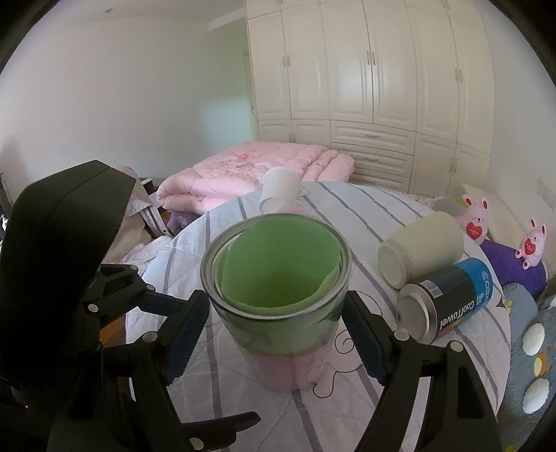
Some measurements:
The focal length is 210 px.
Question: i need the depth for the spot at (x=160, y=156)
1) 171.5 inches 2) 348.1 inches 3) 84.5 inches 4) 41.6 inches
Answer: 3

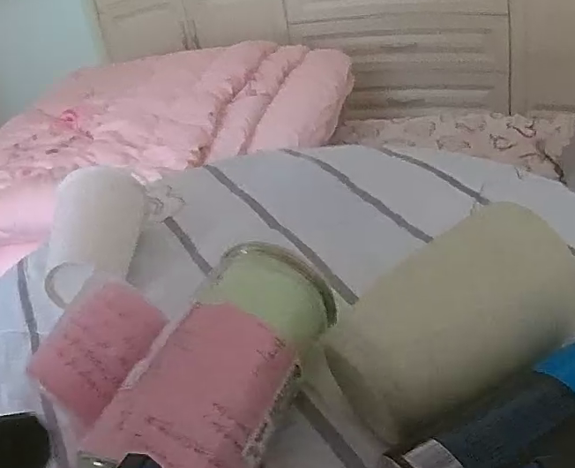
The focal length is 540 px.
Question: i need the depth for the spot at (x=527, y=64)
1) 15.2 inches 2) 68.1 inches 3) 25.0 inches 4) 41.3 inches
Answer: 2

